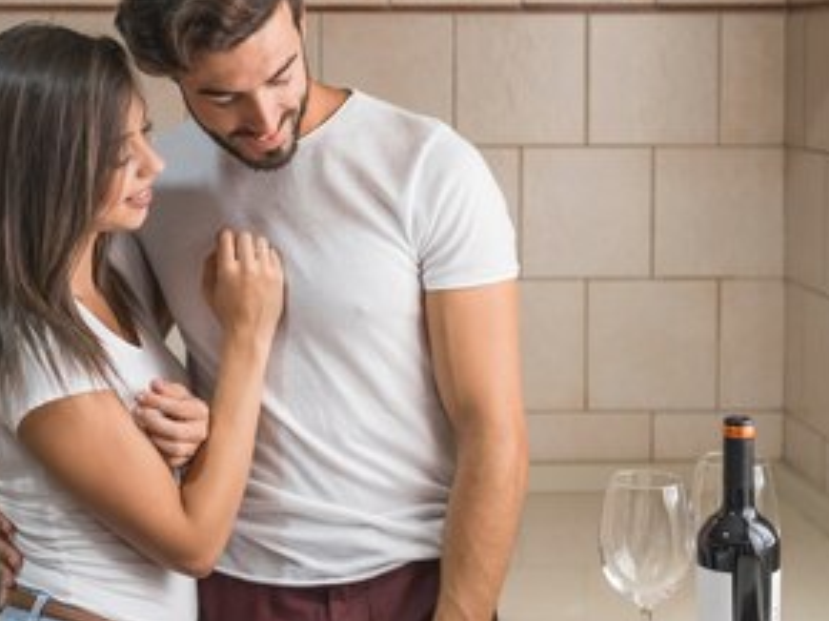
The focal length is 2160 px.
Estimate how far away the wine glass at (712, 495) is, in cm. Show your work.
Opposite edges: (690, 491), (775, 491)
True span ≈ 7.7 cm
Apparent span = 775 − 690 = 85 px
Depth = focal length × true span ÷ apparent span = 2160 × 7.7 ÷ 85 = 195.7 cm
